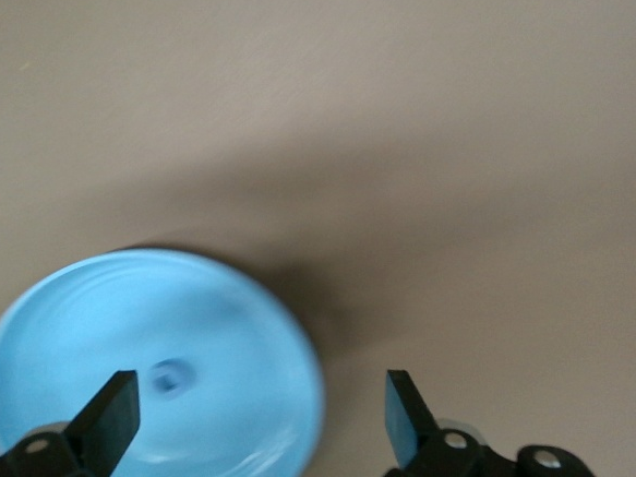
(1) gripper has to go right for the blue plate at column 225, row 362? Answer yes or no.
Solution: No
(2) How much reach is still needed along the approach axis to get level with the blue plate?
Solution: 9.5 cm
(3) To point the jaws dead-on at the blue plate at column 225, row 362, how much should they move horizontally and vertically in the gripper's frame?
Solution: Left 3.0 cm, down 3.5 cm
